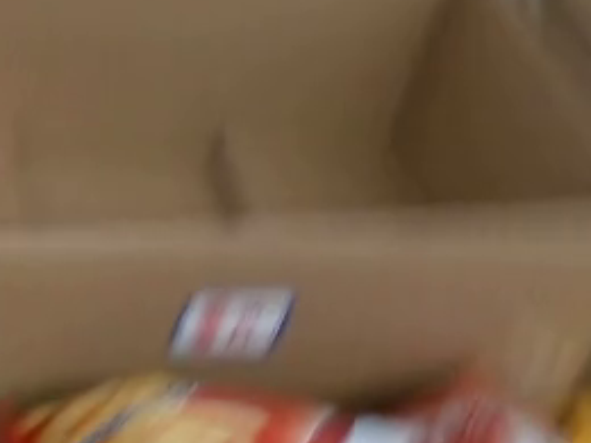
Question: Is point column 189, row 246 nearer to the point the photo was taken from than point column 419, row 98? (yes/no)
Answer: Yes.

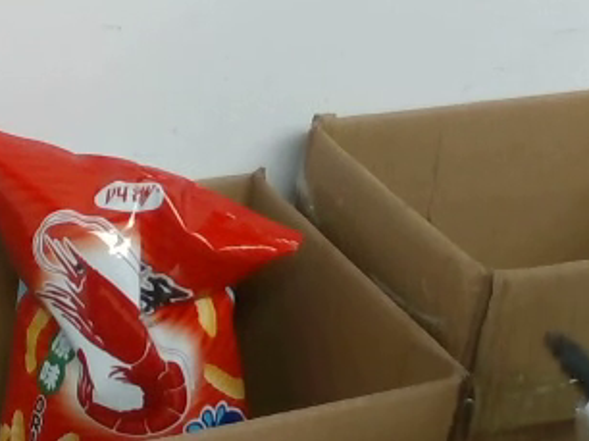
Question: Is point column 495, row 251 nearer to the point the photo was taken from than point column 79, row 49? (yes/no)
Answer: No.

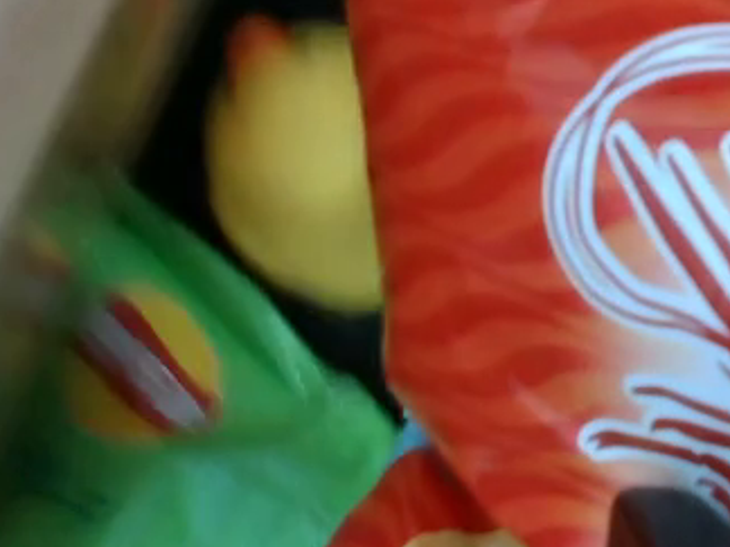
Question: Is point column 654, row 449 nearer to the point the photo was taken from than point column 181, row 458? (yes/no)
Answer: Yes.

